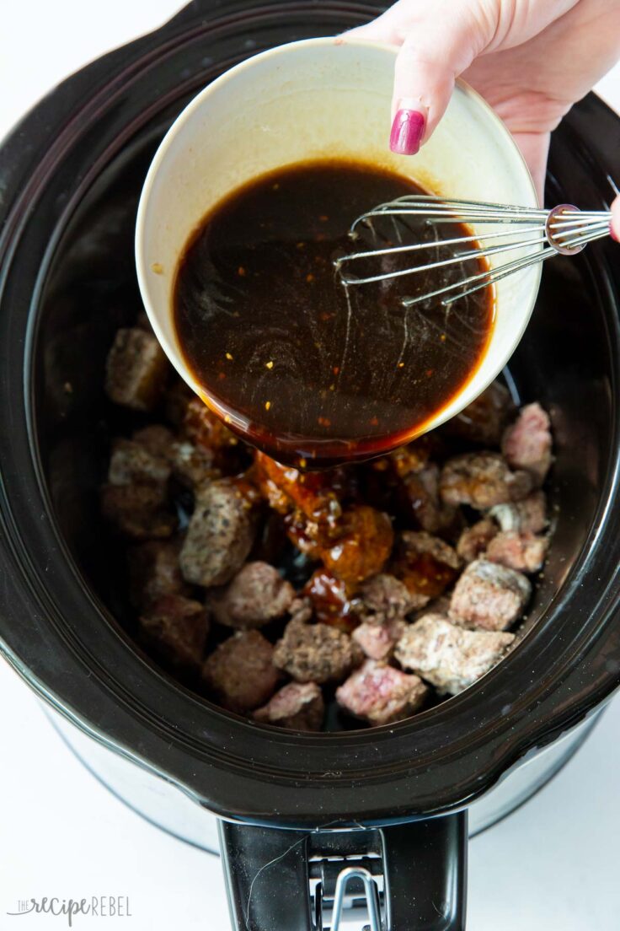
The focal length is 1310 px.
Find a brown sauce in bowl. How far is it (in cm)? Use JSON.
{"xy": [319, 325], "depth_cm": 51.2}
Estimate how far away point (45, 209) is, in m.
0.528
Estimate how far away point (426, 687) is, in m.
0.571
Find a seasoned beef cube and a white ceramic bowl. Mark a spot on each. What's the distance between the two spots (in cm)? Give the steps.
Seasoned beef cube: pixel (449, 652), depth: about 55.9 cm
White ceramic bowl: pixel (320, 127), depth: about 54.0 cm
Difference across the image: about 22.5 cm
Depth difference = 55.9 - 54.0 = 1.9 cm
Total distance = sqrt(difference across the image^2 + depth difference^2) = sqrt(22.5^2 + 1.9^2) = 22.6 cm
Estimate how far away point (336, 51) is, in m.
0.506
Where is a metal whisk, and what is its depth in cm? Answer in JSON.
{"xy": [478, 246], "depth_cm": 52.7}
